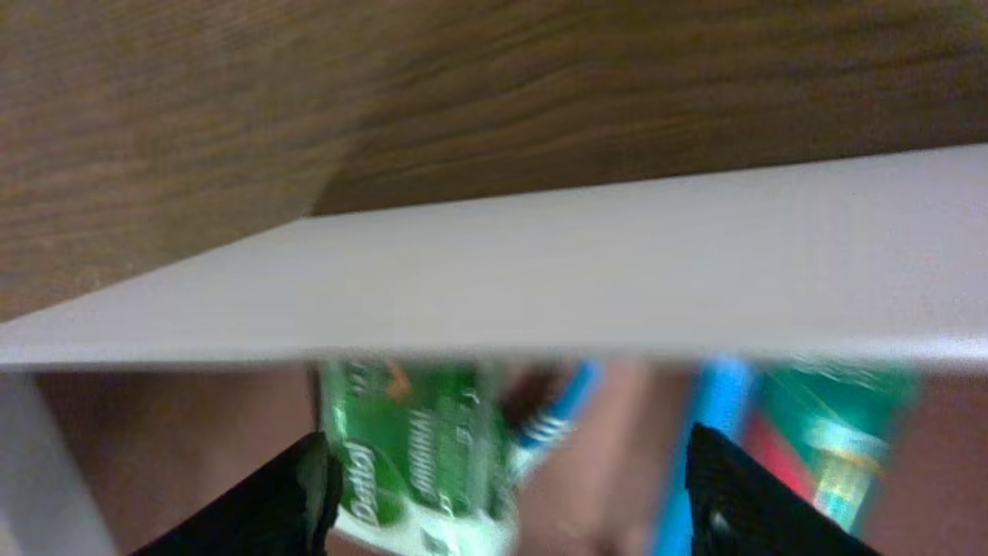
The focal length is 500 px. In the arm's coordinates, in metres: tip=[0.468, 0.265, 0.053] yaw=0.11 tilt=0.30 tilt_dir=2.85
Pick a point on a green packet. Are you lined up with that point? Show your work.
Green packet: pixel (409, 416)
Where the gripper would land: (538, 348)
Offset right in the picture ≈ -0.025 m
Offset up in the picture ≈ -0.006 m
Picture right, in the arm's axes = (cos(yaw), sin(yaw)) = (cos(0.11), sin(0.11)) = (0.994, 0.110)
Picture up, in the arm's axes = (-sin(yaw), cos(yaw)) = (-0.110, 0.994)
Move = offset right × picture right + offset up × picture up = -0.025 × (0.994, 0.110) + (-0.006) × (-0.110, 0.994) = (-0.024, -0.009) m
Target = tip + move = (0.468, 0.265) + (-0.024, -0.009) = (0.444, 0.256) m
Distance to move = √((-0.024)² + (-0.009)²) = 0.026 m
Lined up (within 0.02 m)? 0.026 ≥ 0.02, so no
